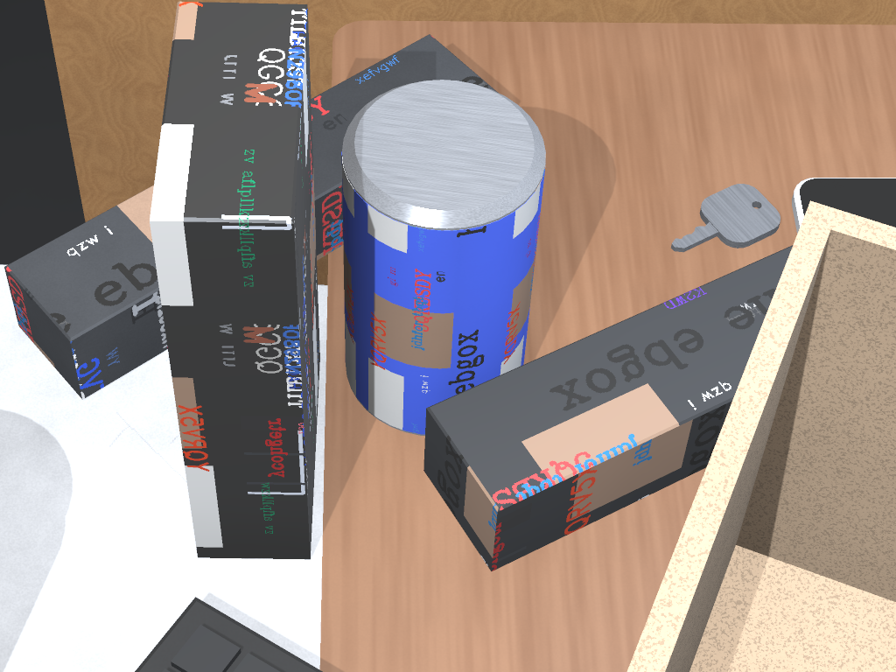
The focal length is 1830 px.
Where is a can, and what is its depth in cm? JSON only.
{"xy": [437, 244], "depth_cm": 57.8}
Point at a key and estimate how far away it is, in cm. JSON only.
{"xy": [733, 219], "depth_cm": 73.2}
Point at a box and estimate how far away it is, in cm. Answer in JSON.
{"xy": [241, 273], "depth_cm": 51.0}
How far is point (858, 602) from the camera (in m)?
0.63
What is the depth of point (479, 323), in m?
0.61
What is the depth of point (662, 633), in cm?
42.8
